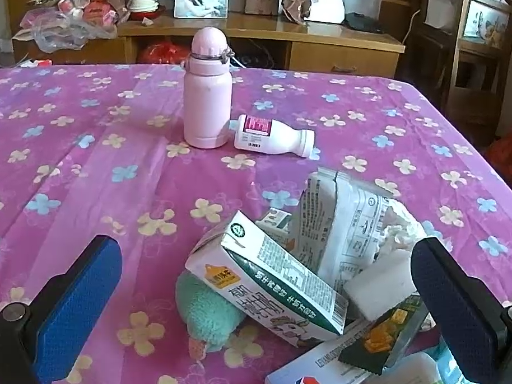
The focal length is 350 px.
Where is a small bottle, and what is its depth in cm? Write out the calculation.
Position in the image: (274, 137)
Endpoints: (233, 130), (313, 145)
Apparent size = √((313 - 233)² + (145 - 130)²) = 81 px
True size ≈ 11.3 cm
Depth = focal length × true size / apparent size = 350 × 11.3 / 81 = 48.8 cm
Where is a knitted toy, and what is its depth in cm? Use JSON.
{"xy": [209, 313], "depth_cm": 22.2}
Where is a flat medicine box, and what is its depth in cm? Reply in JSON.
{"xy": [315, 380], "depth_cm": 20.5}
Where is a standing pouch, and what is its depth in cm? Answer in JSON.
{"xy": [344, 223], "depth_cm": 27.4}
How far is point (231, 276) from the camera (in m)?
0.215
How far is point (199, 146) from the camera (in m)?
0.490
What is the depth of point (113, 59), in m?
1.363
